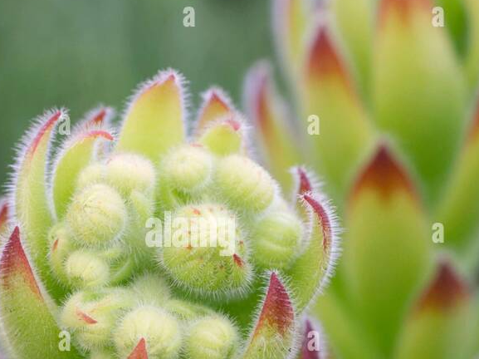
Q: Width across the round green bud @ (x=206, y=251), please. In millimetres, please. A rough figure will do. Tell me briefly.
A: I'd estimate 11 millimeters.
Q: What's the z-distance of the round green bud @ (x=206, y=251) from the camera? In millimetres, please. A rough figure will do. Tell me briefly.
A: I'd say 208 millimeters.
